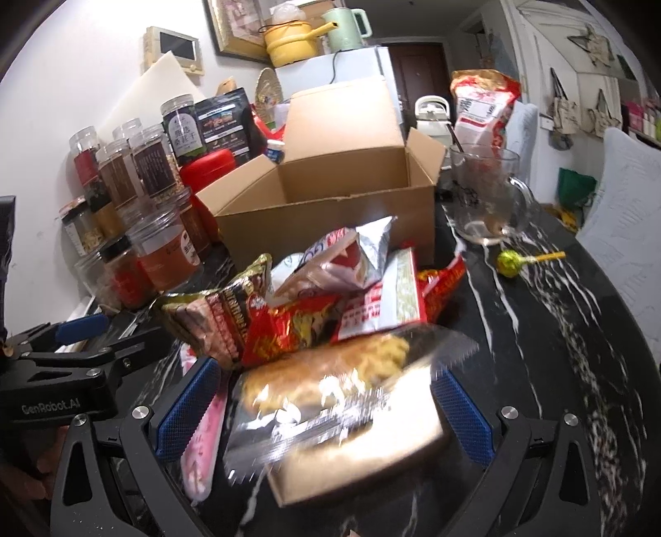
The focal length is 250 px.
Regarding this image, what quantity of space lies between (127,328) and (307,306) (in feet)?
0.895

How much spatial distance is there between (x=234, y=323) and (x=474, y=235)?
271mm

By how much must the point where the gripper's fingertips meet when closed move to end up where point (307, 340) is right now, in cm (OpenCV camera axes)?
(-1.3, 0.1, 3.1)

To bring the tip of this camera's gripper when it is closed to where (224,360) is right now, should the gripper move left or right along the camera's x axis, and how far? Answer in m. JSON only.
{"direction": "left", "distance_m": 0.070}

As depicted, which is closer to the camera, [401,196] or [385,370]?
[385,370]

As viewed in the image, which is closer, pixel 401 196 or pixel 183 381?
pixel 183 381

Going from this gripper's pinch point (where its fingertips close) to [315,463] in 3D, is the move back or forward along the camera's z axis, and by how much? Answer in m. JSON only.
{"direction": "back", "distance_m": 0.038}

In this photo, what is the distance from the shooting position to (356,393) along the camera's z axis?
0.282ft

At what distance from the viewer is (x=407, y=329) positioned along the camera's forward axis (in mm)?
122

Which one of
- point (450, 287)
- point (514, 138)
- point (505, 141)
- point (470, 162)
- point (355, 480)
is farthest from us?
point (514, 138)

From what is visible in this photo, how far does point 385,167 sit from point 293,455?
436 millimetres

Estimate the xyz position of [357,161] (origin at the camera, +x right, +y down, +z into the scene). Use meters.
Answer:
(0.057, -0.213, 0.411)

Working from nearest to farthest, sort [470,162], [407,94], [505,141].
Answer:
[470,162] < [505,141] < [407,94]

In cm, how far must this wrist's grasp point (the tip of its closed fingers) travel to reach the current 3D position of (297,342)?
2.9

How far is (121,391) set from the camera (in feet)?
0.624

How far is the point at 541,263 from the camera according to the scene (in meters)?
0.213

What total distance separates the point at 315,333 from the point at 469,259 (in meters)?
0.193

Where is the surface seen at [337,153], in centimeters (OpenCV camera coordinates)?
(2.1, -22.7, 40.9)

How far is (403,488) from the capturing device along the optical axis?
103 mm

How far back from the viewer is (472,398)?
0.231ft

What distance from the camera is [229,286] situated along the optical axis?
172mm

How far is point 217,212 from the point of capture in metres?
0.269

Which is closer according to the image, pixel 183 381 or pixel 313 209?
pixel 183 381

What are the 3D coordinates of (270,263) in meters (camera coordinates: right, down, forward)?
(-0.045, -0.016, 0.206)

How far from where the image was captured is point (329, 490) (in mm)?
81

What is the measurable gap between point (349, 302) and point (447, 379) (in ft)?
0.321

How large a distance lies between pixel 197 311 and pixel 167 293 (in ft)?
0.675
